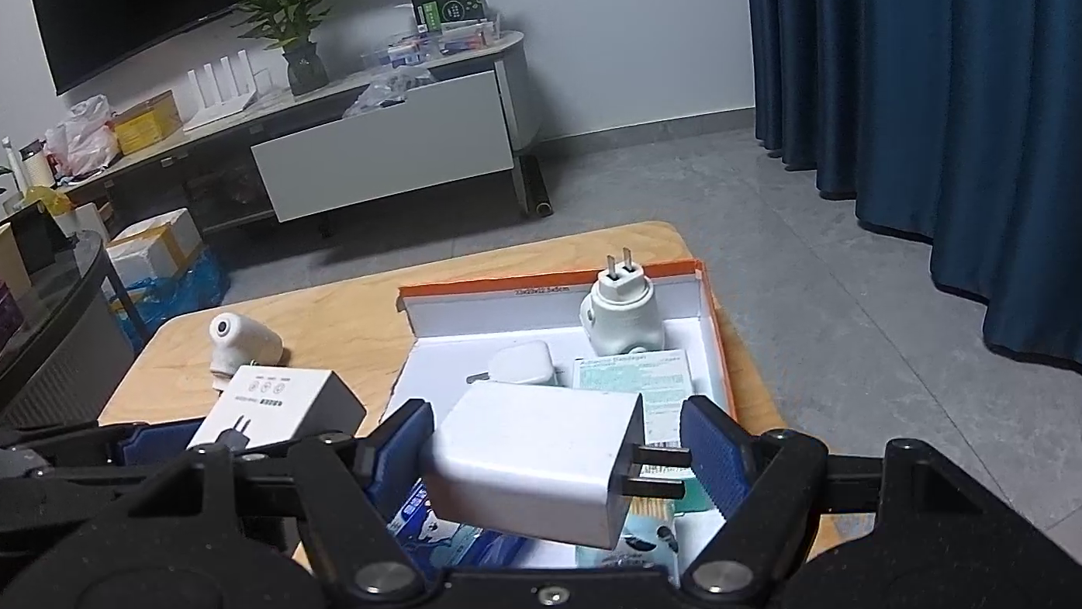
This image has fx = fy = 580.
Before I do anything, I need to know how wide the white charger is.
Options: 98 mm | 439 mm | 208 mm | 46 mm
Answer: 46 mm
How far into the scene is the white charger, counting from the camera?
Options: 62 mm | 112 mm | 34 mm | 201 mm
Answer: 112 mm
